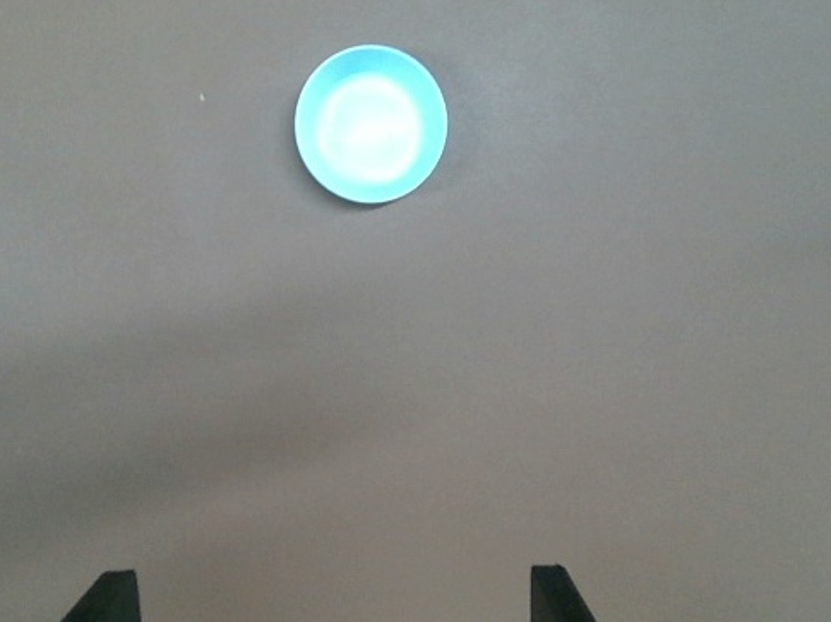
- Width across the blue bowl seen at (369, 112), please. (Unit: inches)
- Something like 4.8 inches.
